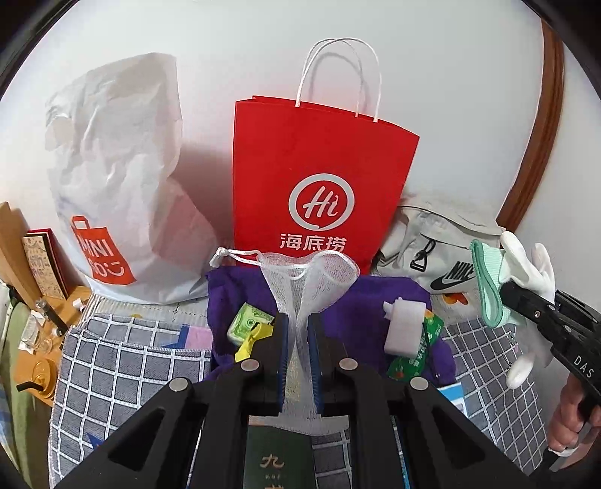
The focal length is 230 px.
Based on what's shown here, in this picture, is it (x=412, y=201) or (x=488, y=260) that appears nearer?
(x=488, y=260)

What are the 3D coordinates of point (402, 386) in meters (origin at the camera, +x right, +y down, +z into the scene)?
(0.038, 0.045, 0.068)

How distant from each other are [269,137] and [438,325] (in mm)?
361

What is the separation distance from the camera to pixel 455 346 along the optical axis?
0.33m

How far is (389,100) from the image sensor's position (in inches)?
11.62

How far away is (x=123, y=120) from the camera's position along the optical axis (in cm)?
12.5

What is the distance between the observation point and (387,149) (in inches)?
9.51

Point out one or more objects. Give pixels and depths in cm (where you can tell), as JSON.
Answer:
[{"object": "purple cloth", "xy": [372, 312], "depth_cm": 35.9}, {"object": "white mesh pouch", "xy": [301, 297]}]

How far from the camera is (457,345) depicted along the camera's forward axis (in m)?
0.33

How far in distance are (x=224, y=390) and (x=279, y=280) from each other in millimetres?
71

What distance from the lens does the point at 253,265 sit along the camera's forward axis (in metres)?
0.35

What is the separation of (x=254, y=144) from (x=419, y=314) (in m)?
0.31

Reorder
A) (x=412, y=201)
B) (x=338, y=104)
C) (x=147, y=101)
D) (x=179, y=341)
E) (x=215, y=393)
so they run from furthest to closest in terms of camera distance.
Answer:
1. (x=412, y=201)
2. (x=338, y=104)
3. (x=179, y=341)
4. (x=147, y=101)
5. (x=215, y=393)

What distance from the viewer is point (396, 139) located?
23.4cm

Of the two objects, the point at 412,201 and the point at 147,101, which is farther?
the point at 412,201

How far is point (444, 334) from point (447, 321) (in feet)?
0.13

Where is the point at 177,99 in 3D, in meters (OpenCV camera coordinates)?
(-0.121, -0.165, 0.169)

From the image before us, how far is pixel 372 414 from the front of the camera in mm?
54
